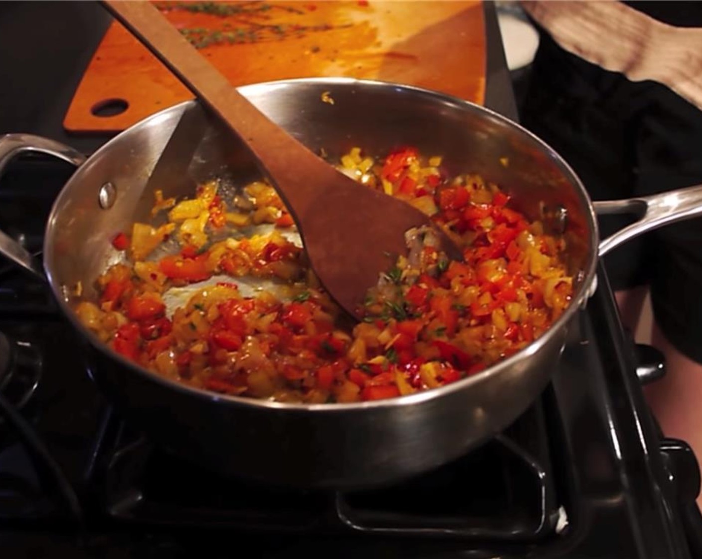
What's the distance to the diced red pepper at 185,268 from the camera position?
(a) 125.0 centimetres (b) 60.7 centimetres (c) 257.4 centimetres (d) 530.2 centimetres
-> (b)
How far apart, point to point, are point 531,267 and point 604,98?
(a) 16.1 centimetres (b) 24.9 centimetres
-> (b)
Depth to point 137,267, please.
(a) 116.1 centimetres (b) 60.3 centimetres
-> (b)
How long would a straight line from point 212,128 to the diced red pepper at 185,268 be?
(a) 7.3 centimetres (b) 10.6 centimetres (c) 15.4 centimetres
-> (a)
